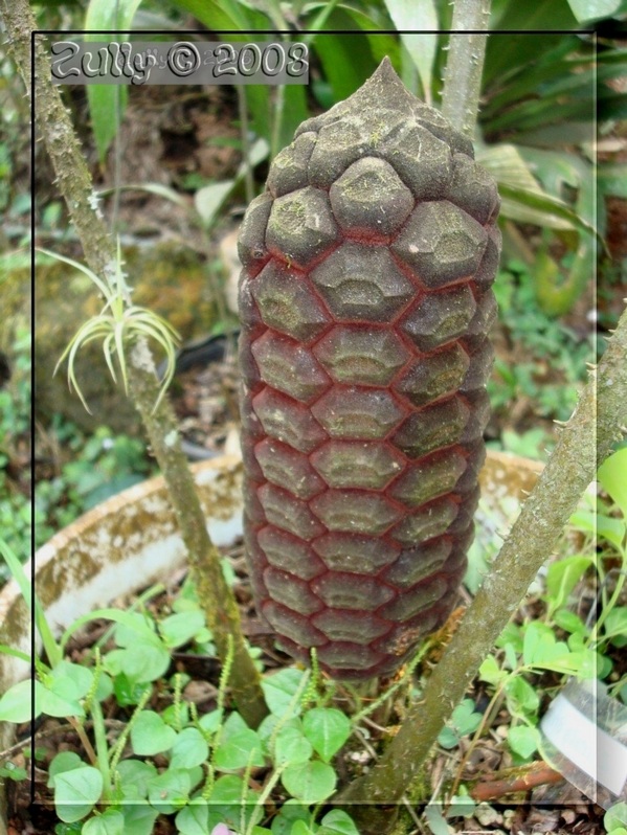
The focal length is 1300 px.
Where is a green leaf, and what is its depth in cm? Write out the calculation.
Position in the image: (118, 618)
Edges: (70, 625), (153, 629)
Size in pixels = √((153 - 70)² + (629 - 625)²) = 83 px
Actual size ≈ 3.2 cm
Depth = focal length · actual size / size in pixels = 1300 · 3.2 / 83 = 50.1 cm
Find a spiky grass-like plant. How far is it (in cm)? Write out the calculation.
Position in the image: (116, 328)
Edges: (70, 258), (154, 409)
Size in pixels = √((154 - 70)² + (409 - 258)²) = 173 px
Actual size ≈ 6.5 cm
Depth = focal length · actual size / size in pixels = 1300 · 6.5 / 173 = 48.8 cm
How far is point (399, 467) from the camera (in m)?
0.45
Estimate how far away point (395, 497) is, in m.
0.46
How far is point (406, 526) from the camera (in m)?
0.47
